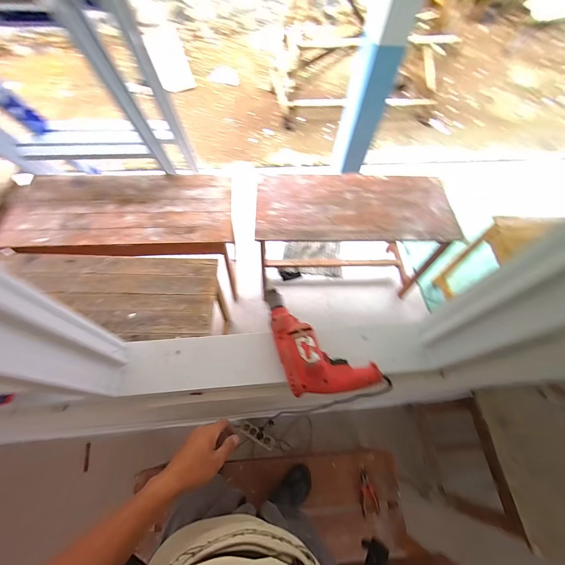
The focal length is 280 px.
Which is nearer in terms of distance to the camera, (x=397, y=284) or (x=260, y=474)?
(x=260, y=474)

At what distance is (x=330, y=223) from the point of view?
4.620ft

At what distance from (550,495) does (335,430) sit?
0.882m

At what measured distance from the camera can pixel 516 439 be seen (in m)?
1.013

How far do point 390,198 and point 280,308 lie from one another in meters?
1.189

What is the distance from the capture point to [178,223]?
135.1 centimetres

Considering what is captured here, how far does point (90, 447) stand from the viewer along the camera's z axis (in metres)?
1.432

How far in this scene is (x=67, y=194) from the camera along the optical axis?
1357mm

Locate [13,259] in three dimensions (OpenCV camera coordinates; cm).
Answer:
(-111.9, -9.4, 116.8)

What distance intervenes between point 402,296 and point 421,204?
0.754 meters

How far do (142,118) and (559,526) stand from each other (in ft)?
6.847

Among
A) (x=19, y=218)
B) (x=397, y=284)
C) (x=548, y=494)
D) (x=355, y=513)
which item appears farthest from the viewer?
(x=397, y=284)

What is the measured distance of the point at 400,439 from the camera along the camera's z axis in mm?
1708

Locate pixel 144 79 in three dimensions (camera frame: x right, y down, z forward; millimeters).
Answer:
(-521, -768, 1061)

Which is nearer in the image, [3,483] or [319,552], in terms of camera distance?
[319,552]

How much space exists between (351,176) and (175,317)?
47.57 inches

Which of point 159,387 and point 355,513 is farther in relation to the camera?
point 355,513

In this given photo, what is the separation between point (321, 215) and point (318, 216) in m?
0.016

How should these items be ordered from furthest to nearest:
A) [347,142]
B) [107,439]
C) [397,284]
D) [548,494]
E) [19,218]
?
[397,284], [347,142], [107,439], [19,218], [548,494]

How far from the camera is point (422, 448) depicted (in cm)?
157.5

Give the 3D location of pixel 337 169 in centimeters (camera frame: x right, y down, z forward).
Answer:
(35.7, -72.7, 181.3)

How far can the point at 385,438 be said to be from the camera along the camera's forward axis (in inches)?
70.74

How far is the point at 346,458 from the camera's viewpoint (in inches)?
47.87
